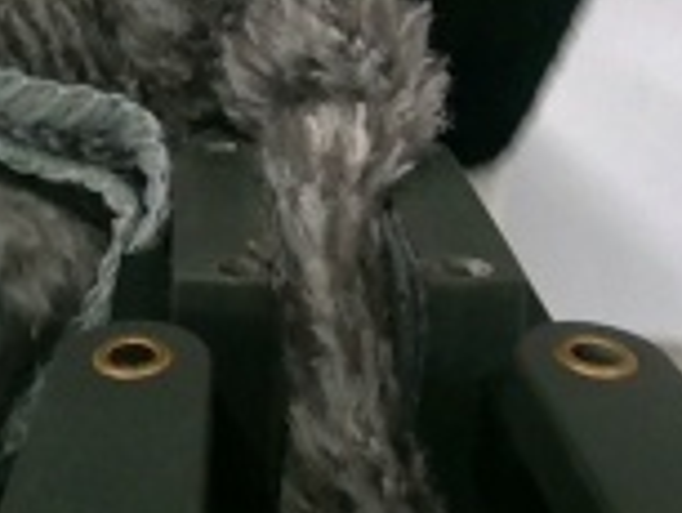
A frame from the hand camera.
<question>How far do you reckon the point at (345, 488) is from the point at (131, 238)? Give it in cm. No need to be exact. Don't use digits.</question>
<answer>three centimetres</answer>
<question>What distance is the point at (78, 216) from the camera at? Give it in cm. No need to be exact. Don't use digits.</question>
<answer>ten centimetres</answer>
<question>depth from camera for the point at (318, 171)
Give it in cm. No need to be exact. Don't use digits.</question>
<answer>nine centimetres</answer>
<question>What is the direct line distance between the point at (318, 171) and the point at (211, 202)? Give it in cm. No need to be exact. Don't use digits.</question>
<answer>one centimetre</answer>
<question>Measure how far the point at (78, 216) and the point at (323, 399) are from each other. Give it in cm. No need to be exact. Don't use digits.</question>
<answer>four centimetres</answer>
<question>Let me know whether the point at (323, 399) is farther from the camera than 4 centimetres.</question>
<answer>yes</answer>
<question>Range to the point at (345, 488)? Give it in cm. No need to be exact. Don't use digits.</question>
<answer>eight centimetres</answer>
